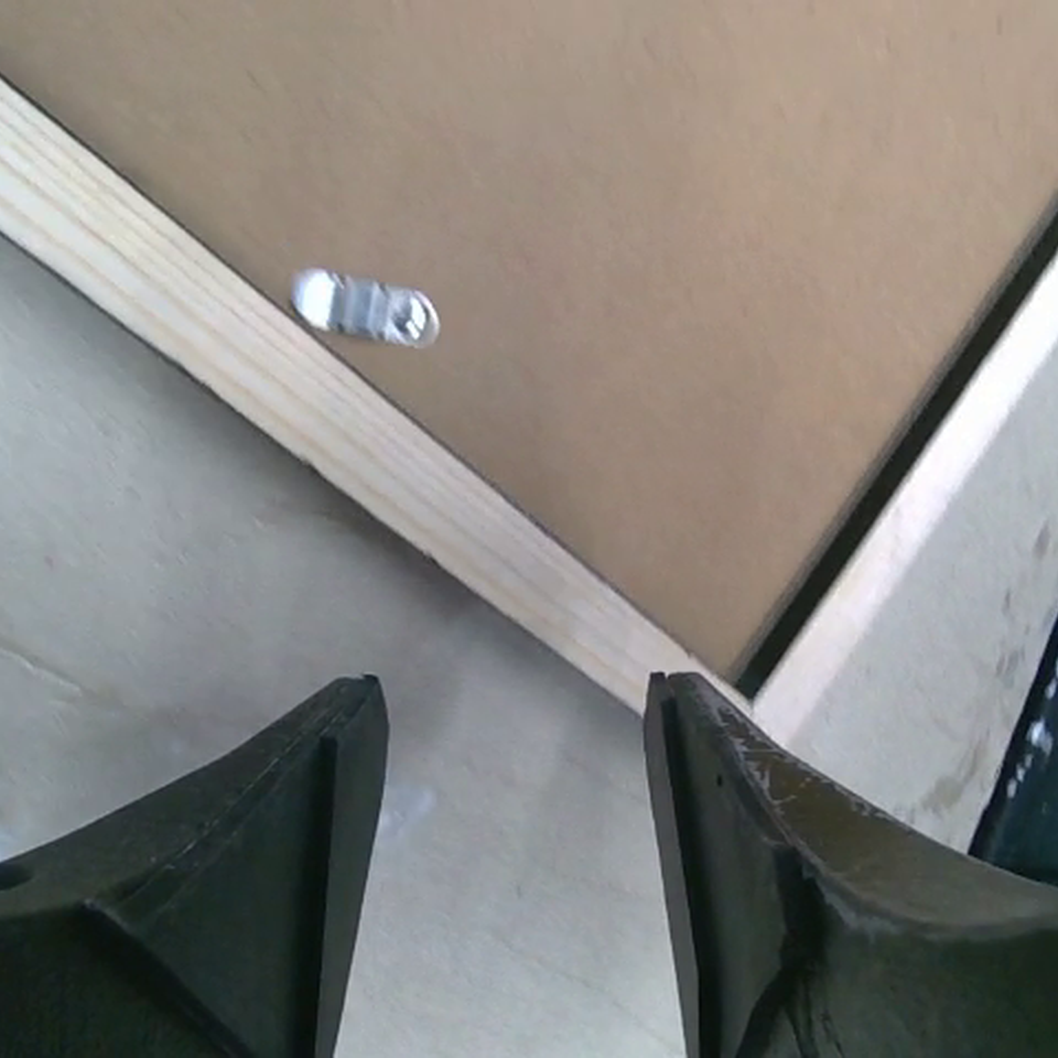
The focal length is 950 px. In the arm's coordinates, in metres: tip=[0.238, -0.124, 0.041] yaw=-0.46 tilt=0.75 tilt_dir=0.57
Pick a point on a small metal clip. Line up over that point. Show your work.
Small metal clip: pixel (351, 307)
Spot straight below the gripper: (450, 637)
Gap right in the image: about -0.019 m
Gap up in the image: about 0.060 m
Image right, in the arm's axes = (cos(yaw), sin(yaw)) = (cos(-0.46), sin(-0.46)) = (0.896, -0.444)
Image up, in the arm's axes = (-sin(yaw), cos(yaw)) = (0.444, 0.896)
Move = gap right * image right + gap up * image up = -0.019 * (0.896, -0.444) + 0.060 * (0.444, 0.896) = (0.010, 0.062) m
New position = tip + move = (0.238, -0.124) + (0.010, 0.062) = (0.248, -0.062) m
Distance to move = sqrt(0.010^2 + 0.062^2) = 0.063 m
Lined up before moving (within 0.02 m)? 0.063 >= 0.02, so no
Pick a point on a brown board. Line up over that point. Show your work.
Brown board: pixel (708, 197)
Spot straight below the gripper: (450, 637)
Gap right in the image: about 0.048 m
Gap up in the image: about 0.081 m
Image right, in the arm's axes = (cos(yaw), sin(yaw)) = (cos(-0.46), sin(-0.46)) = (0.896, -0.444)
Image up, in the arm's axes = (-sin(yaw), cos(yaw)) = (0.444, 0.896)
Move = gap right * image right + gap up * image up = 0.048 * (0.896, -0.444) + 0.081 * (0.444, 0.896) = (0.079, 0.051) m
New position = tip + move = (0.238, -0.124) + (0.079, 0.051) = (0.317, -0.073) m
Distance to move = sqrt(0.079^2 + 0.051^2) = 0.094 m
Lined up before moving (within 0.02 m)? 0.094 >= 0.02, so no
